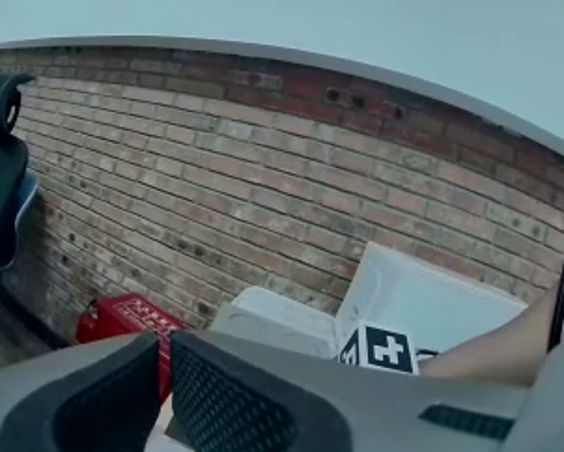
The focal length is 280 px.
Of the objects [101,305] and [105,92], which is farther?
[105,92]

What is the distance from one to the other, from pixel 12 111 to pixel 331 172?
0.90 meters

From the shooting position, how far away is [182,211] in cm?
89.9

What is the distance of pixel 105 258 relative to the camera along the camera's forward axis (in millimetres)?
935

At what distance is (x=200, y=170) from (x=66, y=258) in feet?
2.36

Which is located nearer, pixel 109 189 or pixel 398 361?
pixel 398 361

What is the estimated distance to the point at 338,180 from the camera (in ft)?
2.83

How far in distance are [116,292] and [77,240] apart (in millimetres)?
283

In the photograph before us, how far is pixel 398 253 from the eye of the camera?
33.35 inches

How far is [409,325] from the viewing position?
531 mm

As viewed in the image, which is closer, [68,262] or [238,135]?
[238,135]

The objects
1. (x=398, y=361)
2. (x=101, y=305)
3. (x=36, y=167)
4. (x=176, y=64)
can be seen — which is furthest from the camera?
(x=36, y=167)

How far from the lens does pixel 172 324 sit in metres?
0.86

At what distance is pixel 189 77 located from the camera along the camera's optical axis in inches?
33.89

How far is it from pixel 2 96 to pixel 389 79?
935mm

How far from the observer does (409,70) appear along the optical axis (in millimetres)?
693

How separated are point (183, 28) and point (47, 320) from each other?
54.34 inches

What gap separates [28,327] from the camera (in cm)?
99.4

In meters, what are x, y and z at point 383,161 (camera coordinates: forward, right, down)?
(0.851, 0.298, -0.177)

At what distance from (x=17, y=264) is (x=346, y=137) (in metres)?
1.54

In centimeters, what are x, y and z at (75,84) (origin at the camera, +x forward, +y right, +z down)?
(88.8, -83.3, -61.9)

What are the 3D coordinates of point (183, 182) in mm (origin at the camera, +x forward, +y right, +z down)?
(892, -316, -146)

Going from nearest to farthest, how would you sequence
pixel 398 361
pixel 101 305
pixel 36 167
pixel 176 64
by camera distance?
pixel 398 361 → pixel 101 305 → pixel 176 64 → pixel 36 167
